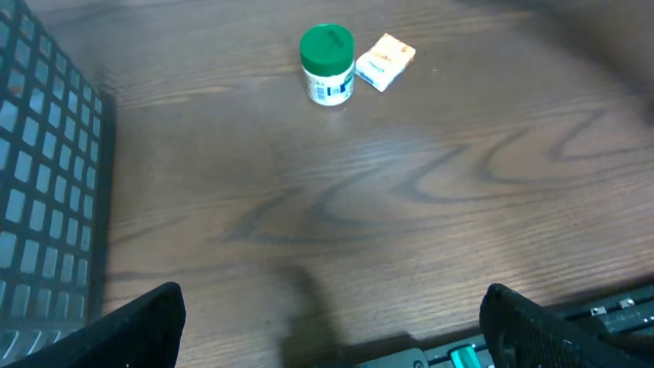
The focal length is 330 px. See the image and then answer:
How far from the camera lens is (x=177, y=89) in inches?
19.07

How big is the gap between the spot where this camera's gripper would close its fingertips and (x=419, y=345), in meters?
0.290

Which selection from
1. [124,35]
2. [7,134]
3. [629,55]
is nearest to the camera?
[7,134]

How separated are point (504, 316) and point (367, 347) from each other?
288 mm

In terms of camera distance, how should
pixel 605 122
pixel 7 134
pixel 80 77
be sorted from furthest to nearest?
pixel 605 122
pixel 80 77
pixel 7 134

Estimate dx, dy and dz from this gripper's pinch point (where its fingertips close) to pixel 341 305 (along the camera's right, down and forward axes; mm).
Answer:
(14, 96, 259)

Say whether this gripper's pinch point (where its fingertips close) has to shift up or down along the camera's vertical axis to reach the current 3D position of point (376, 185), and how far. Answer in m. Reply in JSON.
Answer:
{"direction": "up", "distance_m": 0.032}

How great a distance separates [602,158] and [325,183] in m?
0.347

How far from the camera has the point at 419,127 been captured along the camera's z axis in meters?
0.440

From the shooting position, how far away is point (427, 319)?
0.346 meters

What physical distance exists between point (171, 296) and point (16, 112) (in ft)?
1.014

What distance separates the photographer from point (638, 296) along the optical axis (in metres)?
0.337

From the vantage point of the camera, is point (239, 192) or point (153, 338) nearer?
point (153, 338)

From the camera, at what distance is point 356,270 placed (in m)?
0.369

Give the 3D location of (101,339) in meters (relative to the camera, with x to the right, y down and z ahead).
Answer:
(-0.045, 0.030, 0.064)

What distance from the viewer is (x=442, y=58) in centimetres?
48.5

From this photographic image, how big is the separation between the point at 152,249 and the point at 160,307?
348 mm

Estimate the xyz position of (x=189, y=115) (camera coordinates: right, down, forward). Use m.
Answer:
(-0.196, -0.097, 0.464)

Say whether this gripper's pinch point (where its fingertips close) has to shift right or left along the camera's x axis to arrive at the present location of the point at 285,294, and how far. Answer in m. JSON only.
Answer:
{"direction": "left", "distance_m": 0.047}

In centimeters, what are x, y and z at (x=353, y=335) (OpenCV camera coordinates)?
(2.4, 15.7, 34.2)

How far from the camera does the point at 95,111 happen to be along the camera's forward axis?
405 millimetres

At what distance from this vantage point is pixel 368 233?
0.385 metres

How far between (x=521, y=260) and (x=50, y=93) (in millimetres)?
524

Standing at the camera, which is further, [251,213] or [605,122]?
[605,122]

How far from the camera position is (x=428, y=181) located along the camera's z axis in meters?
0.408

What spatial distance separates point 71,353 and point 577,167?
1.636ft

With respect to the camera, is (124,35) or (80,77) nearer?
(80,77)
